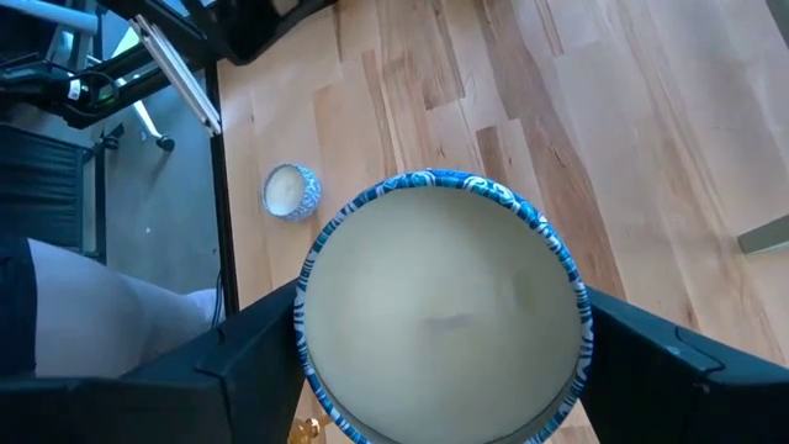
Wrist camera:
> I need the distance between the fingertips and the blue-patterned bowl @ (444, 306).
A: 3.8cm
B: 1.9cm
B
